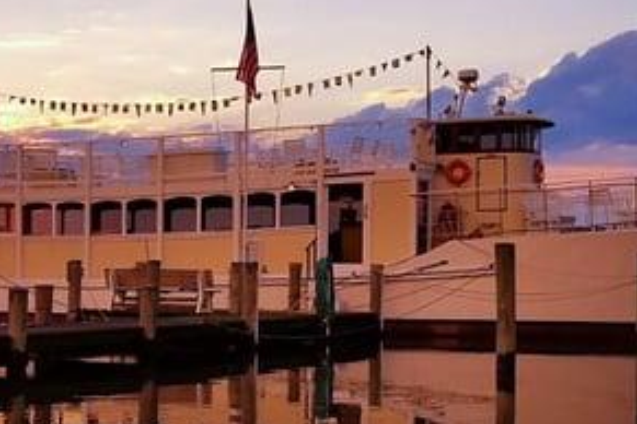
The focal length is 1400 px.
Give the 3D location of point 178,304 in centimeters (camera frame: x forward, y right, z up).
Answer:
(3681, -369, -245)

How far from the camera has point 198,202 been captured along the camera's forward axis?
4120 cm

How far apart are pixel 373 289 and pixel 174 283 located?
5.42m

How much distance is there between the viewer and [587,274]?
34.8 m

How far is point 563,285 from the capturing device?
3512cm

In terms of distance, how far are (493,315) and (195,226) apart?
33.4ft

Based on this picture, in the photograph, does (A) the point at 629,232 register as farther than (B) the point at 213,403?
Yes

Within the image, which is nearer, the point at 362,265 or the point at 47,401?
the point at 47,401

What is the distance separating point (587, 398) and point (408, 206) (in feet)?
51.6

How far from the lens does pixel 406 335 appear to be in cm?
3684

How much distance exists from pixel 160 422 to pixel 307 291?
19.7 meters

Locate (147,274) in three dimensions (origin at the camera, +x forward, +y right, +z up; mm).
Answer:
(28329, -3464, -1264)

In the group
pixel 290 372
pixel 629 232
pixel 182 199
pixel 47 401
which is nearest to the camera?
pixel 47 401

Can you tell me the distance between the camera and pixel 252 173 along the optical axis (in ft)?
131

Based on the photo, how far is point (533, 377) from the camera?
86.9ft

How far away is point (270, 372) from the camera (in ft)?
90.2

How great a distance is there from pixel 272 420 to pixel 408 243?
743 inches

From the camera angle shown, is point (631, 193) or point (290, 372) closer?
point (290, 372)

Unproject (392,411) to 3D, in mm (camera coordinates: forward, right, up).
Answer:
(20143, 1074, -2888)

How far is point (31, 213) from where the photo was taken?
45.4m

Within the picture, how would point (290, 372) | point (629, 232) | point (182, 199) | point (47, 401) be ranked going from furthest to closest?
1. point (182, 199)
2. point (629, 232)
3. point (290, 372)
4. point (47, 401)

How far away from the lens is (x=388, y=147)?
127ft

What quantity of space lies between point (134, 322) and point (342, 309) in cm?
1104
